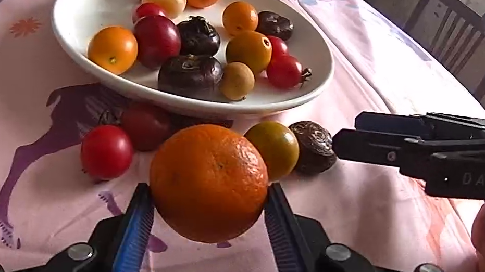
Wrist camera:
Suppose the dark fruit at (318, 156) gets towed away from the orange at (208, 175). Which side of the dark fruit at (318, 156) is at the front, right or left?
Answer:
right
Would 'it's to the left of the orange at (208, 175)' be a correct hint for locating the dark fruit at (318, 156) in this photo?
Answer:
no
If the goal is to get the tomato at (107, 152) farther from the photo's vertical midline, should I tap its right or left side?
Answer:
right
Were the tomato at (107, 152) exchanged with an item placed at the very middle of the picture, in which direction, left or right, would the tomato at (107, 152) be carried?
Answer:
right
